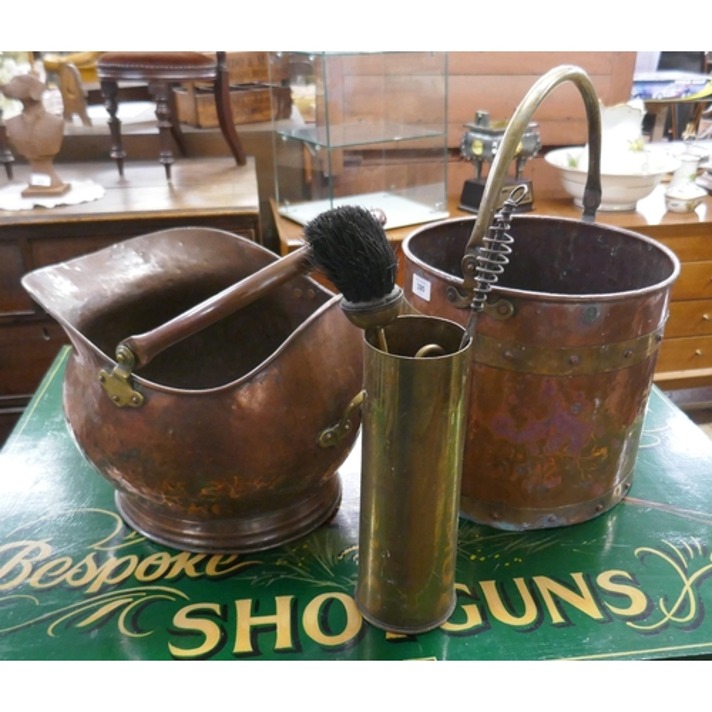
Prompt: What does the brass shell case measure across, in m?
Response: Approx. 0.095 m

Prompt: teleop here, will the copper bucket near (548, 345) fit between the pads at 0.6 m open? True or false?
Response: True

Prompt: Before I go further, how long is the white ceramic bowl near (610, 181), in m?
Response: Approx. 0.287 m

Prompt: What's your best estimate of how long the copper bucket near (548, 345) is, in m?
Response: Approx. 0.498 m

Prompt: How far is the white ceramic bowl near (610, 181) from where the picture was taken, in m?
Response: Approx. 2.307 m

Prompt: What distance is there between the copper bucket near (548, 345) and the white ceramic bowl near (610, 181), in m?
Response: Approx. 1.292 m

